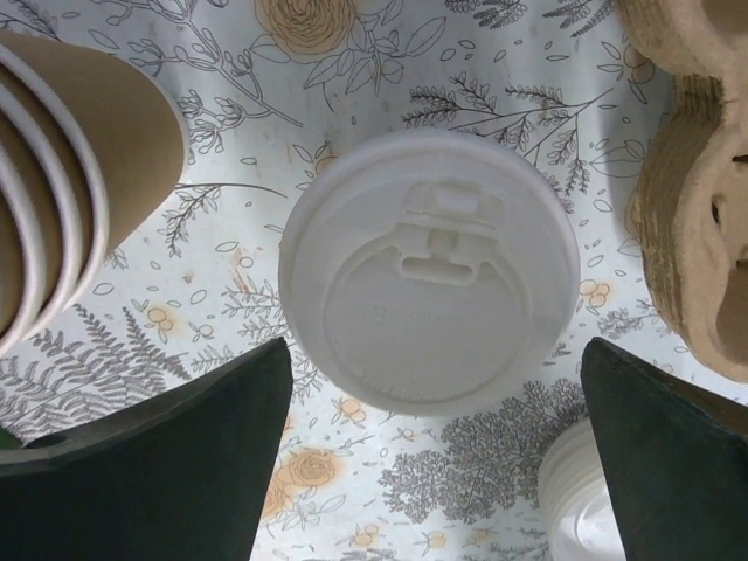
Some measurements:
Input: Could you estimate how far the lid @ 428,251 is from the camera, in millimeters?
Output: It's 136 millimeters away.
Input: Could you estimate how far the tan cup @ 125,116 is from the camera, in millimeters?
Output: It's 160 millimeters away.
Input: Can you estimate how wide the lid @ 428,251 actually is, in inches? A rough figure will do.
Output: 3 inches, roughly.
